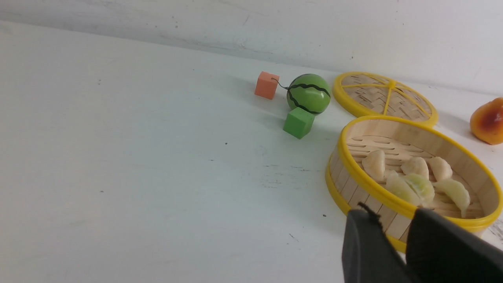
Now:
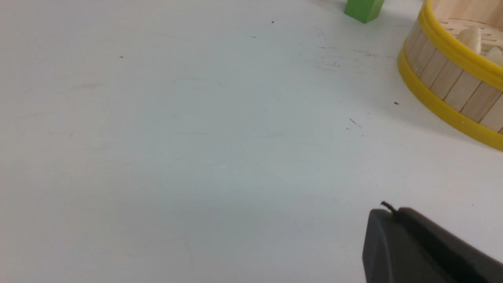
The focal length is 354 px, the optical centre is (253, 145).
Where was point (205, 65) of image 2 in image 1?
[172, 192]
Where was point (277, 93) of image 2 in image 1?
[231, 214]
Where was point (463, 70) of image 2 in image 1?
[368, 194]
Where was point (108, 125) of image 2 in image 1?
[94, 260]
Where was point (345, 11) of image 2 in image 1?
[284, 129]
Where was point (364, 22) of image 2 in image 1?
[299, 138]
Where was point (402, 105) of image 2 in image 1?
[329, 217]
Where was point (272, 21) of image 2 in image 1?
[226, 142]
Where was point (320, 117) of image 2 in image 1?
[266, 235]
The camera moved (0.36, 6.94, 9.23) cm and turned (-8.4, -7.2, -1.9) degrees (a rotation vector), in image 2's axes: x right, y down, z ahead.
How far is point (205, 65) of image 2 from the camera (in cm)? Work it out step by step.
In image 1: (172, 192)
Lens distortion: small
With the camera's turn undone = (172, 192) rotated by (8.4, 7.2, 1.9) degrees = (218, 137)
Shift in y = 137 - 65 = 72 px
Pixels from centre = 137 - 145 = -8 px
Depth = (focal length * move down - pixels from centre * move ahead) / shift = (354 * 6.94 - (-8) * 9.23) / 72 = (2456.76 - (-73.84)) / 72 = 2530.6 / 72 = 35.1 cm
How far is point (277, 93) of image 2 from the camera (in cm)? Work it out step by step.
In image 1: (231, 214)
Lens distortion: small
With the camera's turn undone = (231, 214) rotated by (8.4, 7.2, 1.9) degrees = (274, 161)
Shift in y = 161 - 93 = 68 px
Pixels from centre = 161 - 145 = 16 px
Depth = (focal length * move down - pixels from centre * move ahead) / shift = (354 * 6.94 - 16 * 9.23) / 68 = (2456.76 - 147.68) / 68 = 2309.08 / 68 = 34.0 cm
